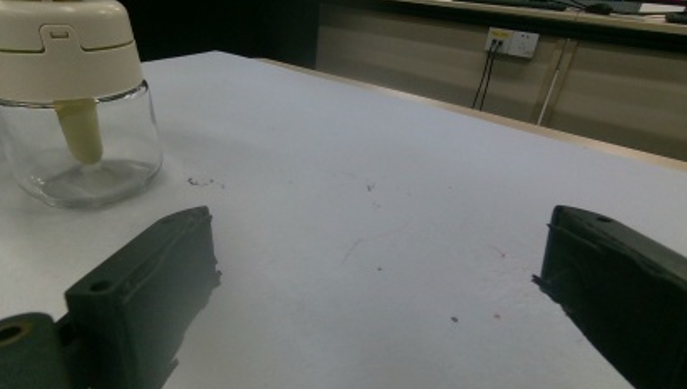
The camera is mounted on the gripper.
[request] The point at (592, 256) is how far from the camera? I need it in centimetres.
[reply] 6.8
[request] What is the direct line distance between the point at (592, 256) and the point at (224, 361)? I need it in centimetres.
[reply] 13.9
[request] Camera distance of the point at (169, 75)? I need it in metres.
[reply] 0.503
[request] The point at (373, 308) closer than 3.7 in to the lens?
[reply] No
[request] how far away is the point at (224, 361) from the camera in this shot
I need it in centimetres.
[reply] 15.0
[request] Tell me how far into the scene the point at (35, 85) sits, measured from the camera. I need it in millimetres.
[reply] 195
